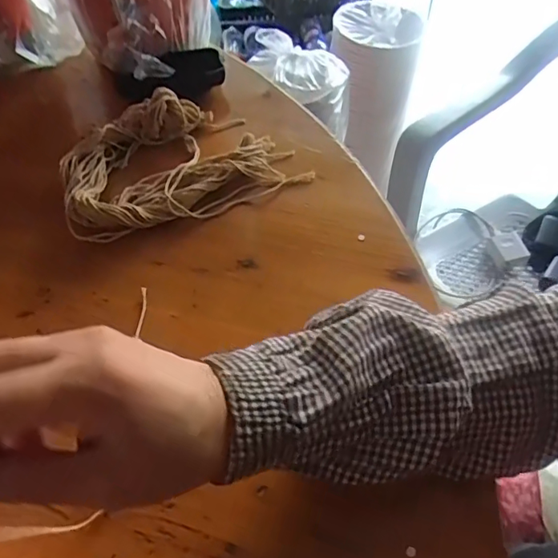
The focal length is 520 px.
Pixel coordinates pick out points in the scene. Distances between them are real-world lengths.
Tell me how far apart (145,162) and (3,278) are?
0.507 ft

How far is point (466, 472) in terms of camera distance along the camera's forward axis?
28.3 cm

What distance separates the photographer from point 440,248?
84.8 cm

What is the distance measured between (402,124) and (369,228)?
0.877 meters

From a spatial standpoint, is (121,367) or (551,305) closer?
(121,367)

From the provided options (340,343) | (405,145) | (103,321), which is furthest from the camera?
(405,145)

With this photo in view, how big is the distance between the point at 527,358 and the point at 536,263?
665 millimetres

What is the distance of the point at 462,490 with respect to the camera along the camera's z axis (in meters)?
0.283

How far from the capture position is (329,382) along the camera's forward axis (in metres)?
0.238

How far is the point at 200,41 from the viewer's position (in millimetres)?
567

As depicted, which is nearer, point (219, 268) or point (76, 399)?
point (76, 399)

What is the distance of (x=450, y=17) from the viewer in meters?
0.750

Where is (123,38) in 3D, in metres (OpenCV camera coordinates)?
(-0.146, -0.226, 0.493)

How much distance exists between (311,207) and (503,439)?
0.229 metres

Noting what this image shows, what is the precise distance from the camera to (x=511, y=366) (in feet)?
0.883

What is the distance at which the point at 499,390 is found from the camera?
26.8 cm

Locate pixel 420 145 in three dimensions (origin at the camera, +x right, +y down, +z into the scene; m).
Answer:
(0.202, -0.190, 0.748)

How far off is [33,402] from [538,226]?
35.02 inches

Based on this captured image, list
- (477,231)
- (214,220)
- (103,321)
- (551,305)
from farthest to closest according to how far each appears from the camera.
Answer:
1. (477,231)
2. (214,220)
3. (103,321)
4. (551,305)

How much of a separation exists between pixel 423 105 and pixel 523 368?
0.968 m

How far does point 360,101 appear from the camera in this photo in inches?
44.18

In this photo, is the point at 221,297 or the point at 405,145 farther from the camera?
the point at 405,145

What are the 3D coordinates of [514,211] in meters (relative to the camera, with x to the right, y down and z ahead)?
(0.409, -0.118, 0.911)
